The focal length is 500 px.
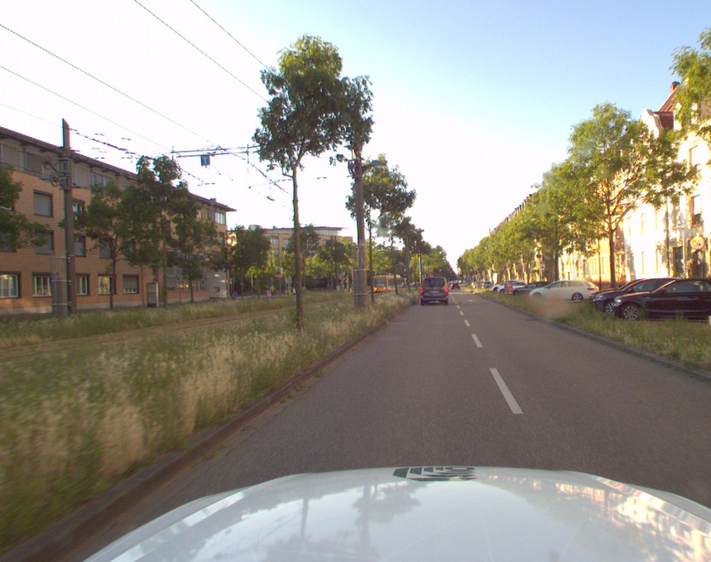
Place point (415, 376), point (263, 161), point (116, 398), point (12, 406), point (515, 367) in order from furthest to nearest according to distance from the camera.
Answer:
point (263, 161), point (515, 367), point (415, 376), point (116, 398), point (12, 406)

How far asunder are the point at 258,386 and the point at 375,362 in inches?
128

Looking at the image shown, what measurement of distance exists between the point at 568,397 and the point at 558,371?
1720mm

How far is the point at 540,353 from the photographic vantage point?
10.1m

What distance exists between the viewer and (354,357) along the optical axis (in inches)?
409

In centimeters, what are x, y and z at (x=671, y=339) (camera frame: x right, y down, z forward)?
(607, 112, 880)

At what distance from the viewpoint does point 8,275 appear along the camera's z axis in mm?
42820

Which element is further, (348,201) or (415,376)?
(348,201)

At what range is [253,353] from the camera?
7.54 meters

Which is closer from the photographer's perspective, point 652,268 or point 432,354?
point 432,354

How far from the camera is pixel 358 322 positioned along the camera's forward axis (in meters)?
13.9

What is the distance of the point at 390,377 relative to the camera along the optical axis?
798cm

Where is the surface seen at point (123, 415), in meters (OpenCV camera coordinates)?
(-1.84, 1.08, 4.40)

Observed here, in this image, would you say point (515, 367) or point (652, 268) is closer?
point (515, 367)

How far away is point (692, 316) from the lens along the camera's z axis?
13284 millimetres

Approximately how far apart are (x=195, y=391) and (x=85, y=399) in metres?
0.95

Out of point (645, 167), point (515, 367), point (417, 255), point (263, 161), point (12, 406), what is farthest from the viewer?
point (417, 255)

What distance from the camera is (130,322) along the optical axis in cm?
2079

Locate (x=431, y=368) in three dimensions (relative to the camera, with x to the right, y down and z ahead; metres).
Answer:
(1.38, 1.52, 8.65)

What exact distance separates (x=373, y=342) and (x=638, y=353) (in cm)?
624

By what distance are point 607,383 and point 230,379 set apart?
16.9ft

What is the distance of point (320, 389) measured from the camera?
7.27 m

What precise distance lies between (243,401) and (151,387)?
966mm
